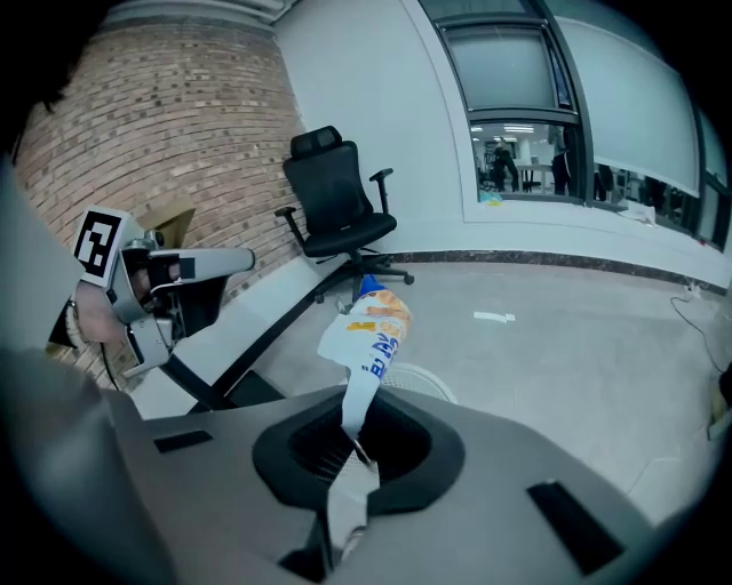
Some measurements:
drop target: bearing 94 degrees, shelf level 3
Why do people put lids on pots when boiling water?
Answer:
A lid traps heat, so the water boils faster.
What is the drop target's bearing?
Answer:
The drop target's bearing is 94 degrees.
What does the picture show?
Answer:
A fisheye view of a room with a brick wall, a black office chair, and a gripper holding a white, blue and orange plastic package.
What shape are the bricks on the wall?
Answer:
Rectangular
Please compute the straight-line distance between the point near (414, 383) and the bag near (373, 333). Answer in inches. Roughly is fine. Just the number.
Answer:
13
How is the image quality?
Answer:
The image is slightly soft, with strong fisheye distortion and dark corners.
